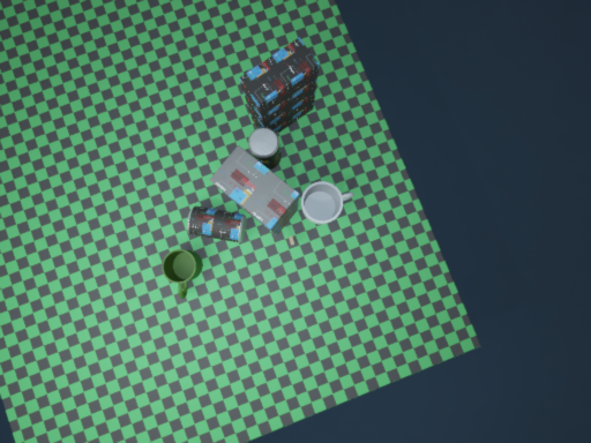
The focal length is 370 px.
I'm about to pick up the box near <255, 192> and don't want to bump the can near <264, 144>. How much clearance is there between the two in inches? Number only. 0.8
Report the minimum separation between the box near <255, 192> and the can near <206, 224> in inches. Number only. 0.3
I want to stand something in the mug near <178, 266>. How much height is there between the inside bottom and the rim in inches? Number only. 2.4
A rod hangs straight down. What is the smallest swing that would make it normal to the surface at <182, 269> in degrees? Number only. 1
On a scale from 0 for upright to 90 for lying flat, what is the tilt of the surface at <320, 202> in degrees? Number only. 90
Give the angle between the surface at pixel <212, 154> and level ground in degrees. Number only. 0
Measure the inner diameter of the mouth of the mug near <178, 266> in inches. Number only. 2.6
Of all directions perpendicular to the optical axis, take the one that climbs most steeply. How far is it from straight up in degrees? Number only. 85
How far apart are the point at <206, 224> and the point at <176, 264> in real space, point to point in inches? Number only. 5.3
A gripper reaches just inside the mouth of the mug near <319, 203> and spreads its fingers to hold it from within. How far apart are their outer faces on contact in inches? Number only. 3.2
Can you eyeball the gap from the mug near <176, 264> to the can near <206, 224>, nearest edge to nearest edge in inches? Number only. 1.4
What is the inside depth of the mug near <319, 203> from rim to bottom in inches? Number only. 3.0
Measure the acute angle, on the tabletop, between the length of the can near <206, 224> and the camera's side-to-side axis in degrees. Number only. 10
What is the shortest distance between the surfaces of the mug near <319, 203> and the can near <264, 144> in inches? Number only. 3.8
